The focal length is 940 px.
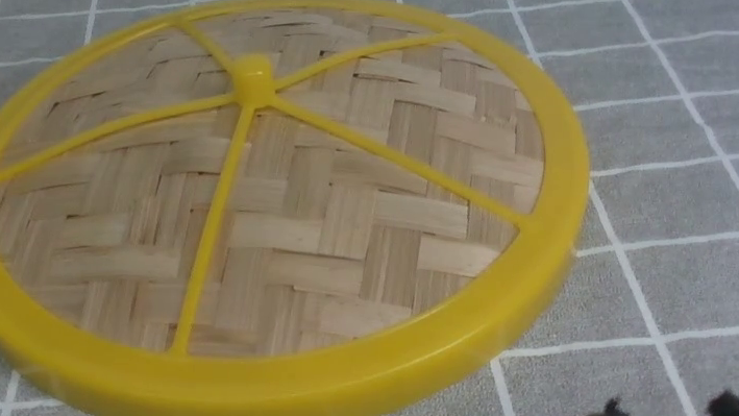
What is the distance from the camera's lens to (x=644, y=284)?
12.12 inches

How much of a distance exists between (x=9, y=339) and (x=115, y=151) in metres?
0.079

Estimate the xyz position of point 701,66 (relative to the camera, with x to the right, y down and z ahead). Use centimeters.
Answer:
(13.3, -5.7, 39.9)

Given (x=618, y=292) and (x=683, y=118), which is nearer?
(x=618, y=292)

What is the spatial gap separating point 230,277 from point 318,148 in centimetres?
5.8

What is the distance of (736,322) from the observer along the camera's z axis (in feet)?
0.967

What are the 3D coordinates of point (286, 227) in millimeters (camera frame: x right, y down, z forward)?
(-26, 6, 291)

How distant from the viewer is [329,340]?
0.876 feet

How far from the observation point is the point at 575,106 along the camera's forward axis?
38.2cm

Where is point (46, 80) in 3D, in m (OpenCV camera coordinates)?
(-0.131, -0.052, 0.377)

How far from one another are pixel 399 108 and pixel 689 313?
0.115 meters

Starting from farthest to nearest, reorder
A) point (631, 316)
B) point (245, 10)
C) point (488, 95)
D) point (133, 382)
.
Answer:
point (245, 10) → point (488, 95) → point (631, 316) → point (133, 382)

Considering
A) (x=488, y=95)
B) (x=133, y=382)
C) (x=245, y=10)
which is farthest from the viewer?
(x=245, y=10)

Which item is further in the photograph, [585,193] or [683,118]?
[683,118]

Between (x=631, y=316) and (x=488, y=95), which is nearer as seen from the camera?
(x=631, y=316)

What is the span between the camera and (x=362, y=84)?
1.119 feet

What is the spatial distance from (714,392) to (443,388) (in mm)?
75

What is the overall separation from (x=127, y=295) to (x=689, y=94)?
23.4cm

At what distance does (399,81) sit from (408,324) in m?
0.109

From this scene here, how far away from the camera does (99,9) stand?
1.498 feet

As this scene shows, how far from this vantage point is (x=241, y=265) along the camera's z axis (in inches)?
11.11

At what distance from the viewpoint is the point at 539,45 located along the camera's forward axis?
16.43 inches

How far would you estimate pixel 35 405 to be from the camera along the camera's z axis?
0.276 meters
